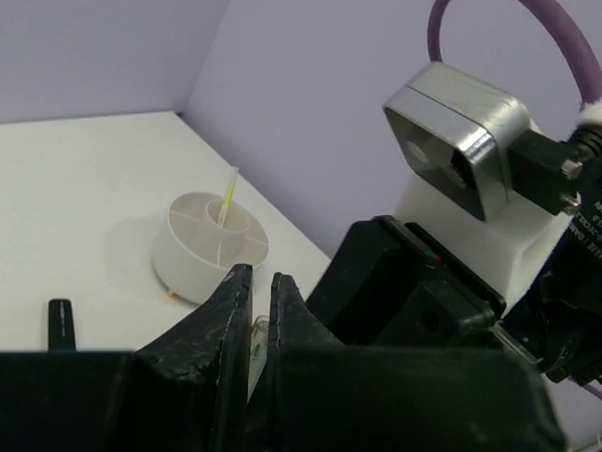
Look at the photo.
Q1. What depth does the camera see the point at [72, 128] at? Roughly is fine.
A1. 746 millimetres.

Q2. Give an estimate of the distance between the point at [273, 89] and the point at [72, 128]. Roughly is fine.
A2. 375 millimetres.

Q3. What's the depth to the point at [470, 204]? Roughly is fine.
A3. 148 millimetres.

